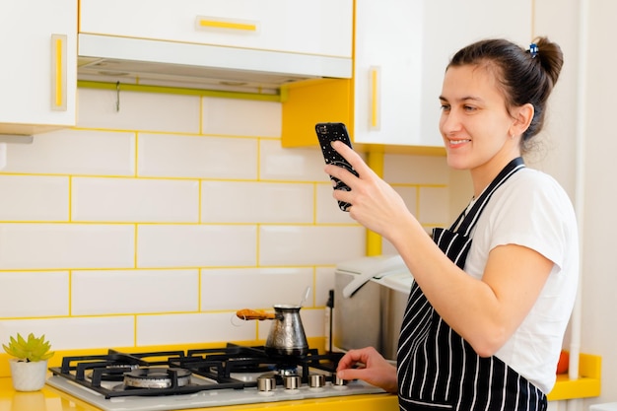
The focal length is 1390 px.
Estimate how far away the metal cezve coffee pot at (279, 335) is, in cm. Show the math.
Endpoints: (236, 316), (301, 317)
Actual size ~ 13.8 cm
Size in the image = sqrt((301 - 236)**2 + (317 - 316)**2) = 65 px
Depth = focal length * actual size / size in the image = 1390 * 13.8 / 65 = 295.1 cm
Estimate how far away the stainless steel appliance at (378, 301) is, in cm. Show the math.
Endpoints: (387, 255), (387, 359)
Actual size ~ 23.2 cm
Size in the image = 359 - 255 = 104 px
Depth = focal length * actual size / size in the image = 1390 * 23.2 / 104 = 310.1 cm
